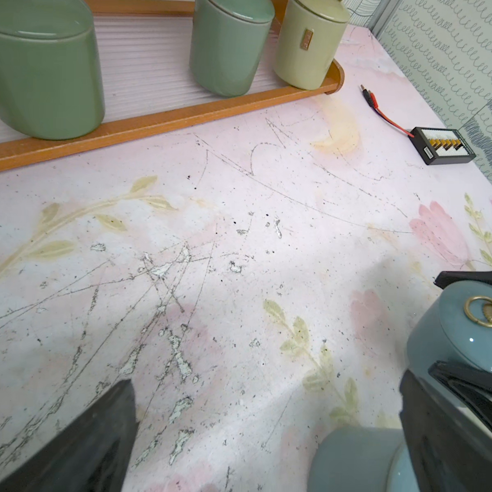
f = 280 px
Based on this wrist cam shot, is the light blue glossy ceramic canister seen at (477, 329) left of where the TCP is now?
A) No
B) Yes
A
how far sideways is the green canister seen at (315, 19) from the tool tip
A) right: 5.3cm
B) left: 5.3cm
A
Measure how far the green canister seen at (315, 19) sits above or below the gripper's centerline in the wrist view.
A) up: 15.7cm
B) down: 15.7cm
A
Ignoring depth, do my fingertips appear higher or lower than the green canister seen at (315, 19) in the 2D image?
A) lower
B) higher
A
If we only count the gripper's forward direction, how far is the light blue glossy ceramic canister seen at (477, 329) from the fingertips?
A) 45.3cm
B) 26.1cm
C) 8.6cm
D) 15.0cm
C
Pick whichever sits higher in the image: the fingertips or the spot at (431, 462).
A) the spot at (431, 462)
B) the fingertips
B
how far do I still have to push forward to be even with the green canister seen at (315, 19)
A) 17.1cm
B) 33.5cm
B
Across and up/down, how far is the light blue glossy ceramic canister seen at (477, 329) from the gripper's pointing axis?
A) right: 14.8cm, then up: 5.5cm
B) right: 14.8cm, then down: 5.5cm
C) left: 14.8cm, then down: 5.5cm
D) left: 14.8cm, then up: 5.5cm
B
